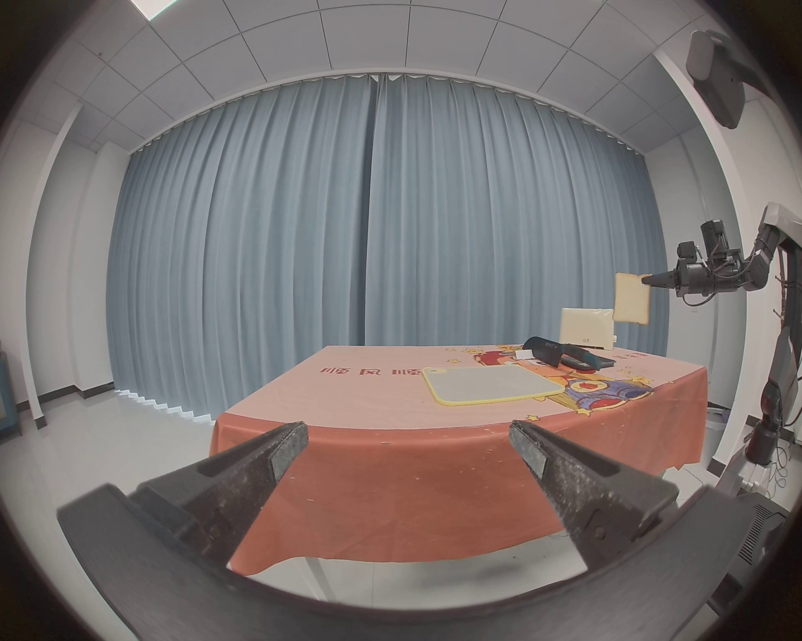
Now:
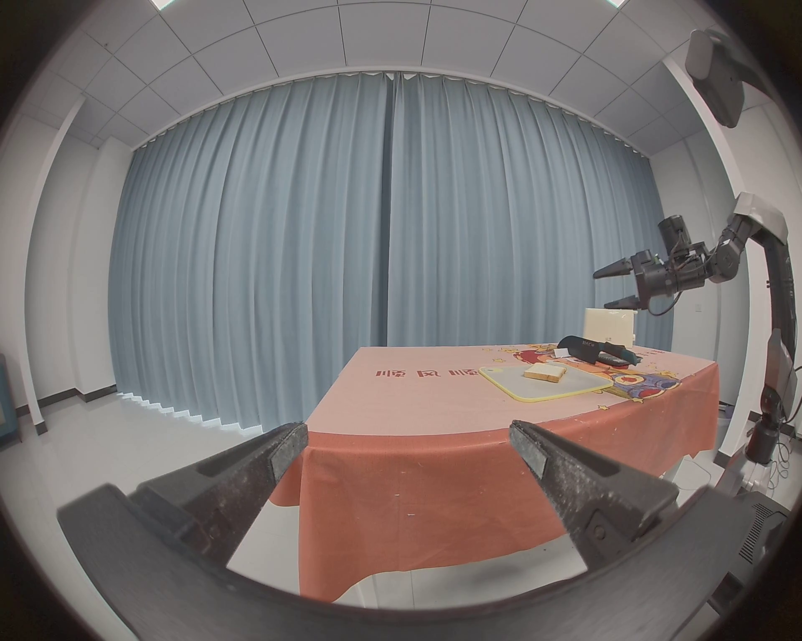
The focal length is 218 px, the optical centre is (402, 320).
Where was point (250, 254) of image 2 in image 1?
[237, 256]
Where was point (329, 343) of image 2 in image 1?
[310, 342]
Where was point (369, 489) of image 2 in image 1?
hidden
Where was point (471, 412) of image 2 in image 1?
[380, 410]
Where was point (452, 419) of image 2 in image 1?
[355, 415]
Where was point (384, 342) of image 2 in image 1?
[362, 341]
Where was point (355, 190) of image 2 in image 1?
[336, 192]
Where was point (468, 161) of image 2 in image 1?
[450, 160]
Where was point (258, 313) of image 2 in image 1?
[244, 312]
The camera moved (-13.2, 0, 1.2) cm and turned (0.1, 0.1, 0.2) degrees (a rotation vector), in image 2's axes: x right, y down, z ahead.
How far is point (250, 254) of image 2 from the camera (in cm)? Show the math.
In image 1: (237, 256)
Lens distortion: too large to triangulate
Depth by eye ≈ 120.4 cm
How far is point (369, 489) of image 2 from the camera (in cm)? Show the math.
In image 1: hidden, so can't triangulate
Depth by eye ≈ 20.5 cm
